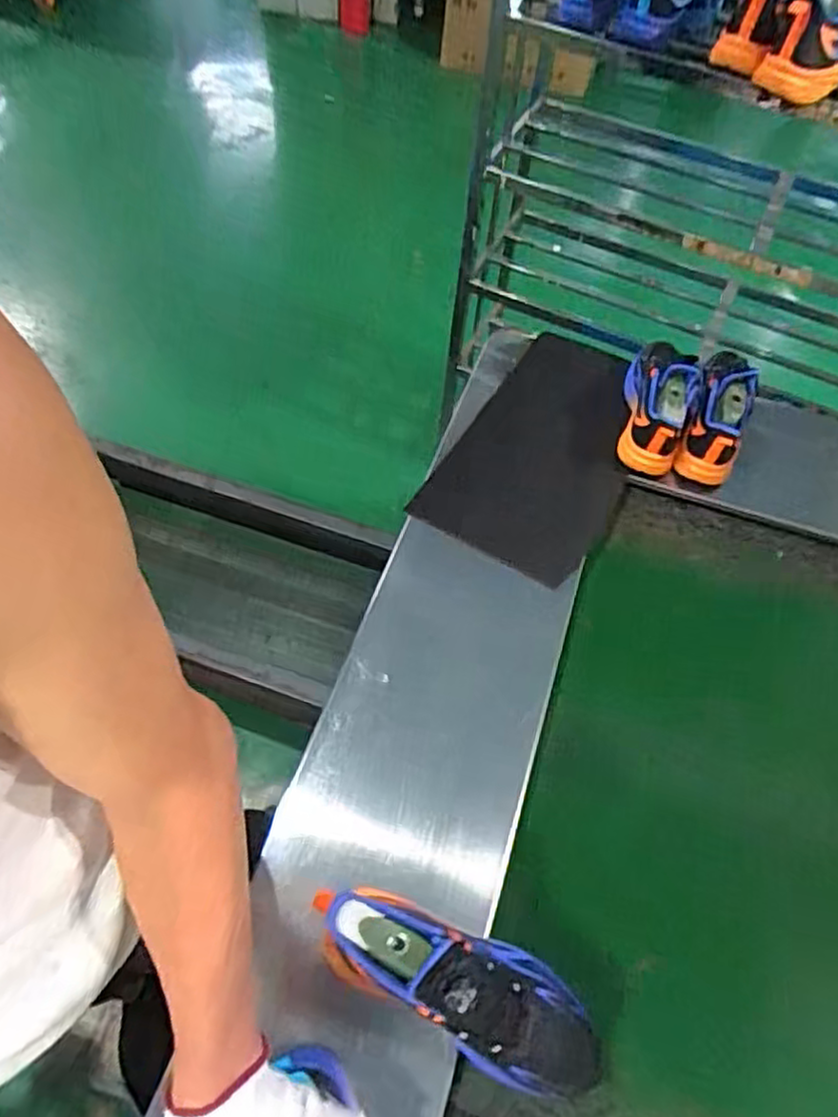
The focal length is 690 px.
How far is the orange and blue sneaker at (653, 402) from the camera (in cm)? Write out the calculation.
Edges: (673, 346), (632, 472)
True span across the view: about 18.8 cm
Span in pixels = sqrt((673 - 632)^2 + (472 - 346)^2) = 133 px
Distance from the camera = focal length * true span / span in pixels = 690 * 18.8 / 133 = 97.5 cm
